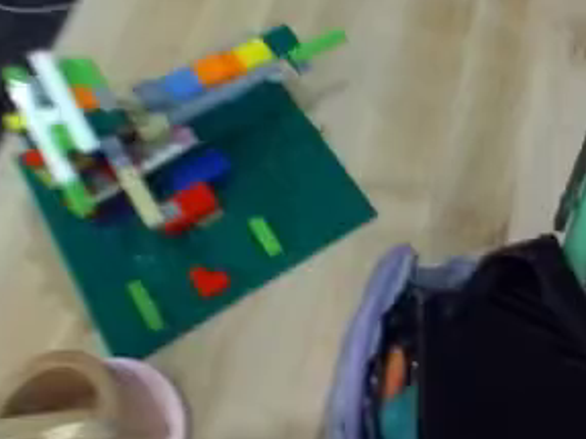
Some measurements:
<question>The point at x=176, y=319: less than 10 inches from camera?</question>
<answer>no</answer>
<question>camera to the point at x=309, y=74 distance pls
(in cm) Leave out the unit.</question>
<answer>47.7</answer>
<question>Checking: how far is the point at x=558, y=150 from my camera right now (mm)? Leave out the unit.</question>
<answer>423</answer>
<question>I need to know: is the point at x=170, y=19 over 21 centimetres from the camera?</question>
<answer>yes</answer>
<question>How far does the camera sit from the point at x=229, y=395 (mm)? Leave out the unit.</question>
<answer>393</answer>
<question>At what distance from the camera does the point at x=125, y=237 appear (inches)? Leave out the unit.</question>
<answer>17.3</answer>
